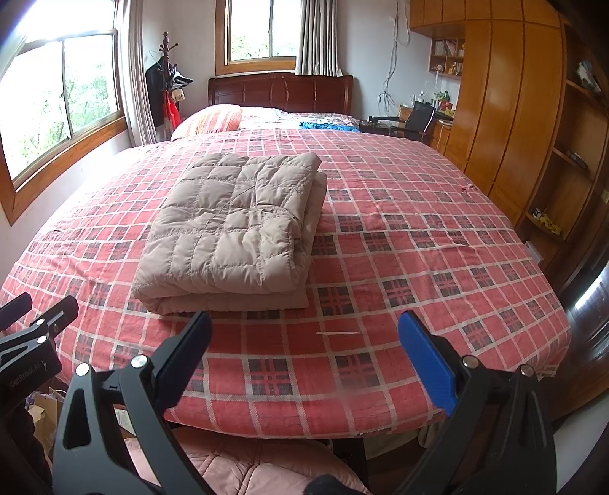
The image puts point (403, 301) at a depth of 0.299 metres.
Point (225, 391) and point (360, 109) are 3.014 metres apart.
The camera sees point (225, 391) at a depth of 0.208 metres.
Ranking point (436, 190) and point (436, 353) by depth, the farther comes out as point (436, 190).
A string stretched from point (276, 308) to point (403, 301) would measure 0.172 metres.
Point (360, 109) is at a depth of 2.435 metres.
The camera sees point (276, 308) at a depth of 0.276 metres.
